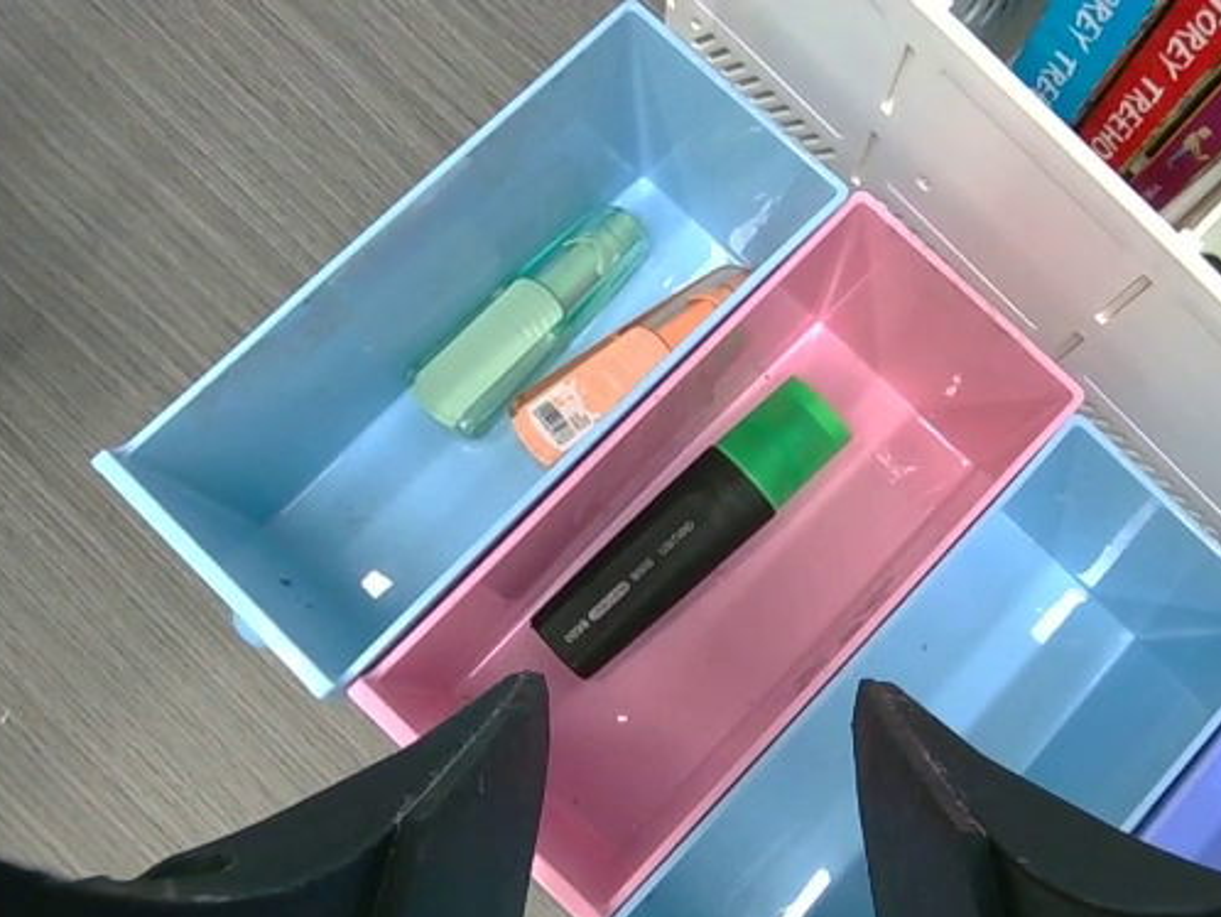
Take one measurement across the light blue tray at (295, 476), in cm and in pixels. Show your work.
Real span ~ 16.6 cm
Edge pixels: (209, 584), (742, 98)
Span in the image = sqrt((742 - 209)**2 + (584 - 98)**2) = 721 px
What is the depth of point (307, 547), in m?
0.276
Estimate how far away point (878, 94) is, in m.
0.252
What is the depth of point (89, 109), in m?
0.291
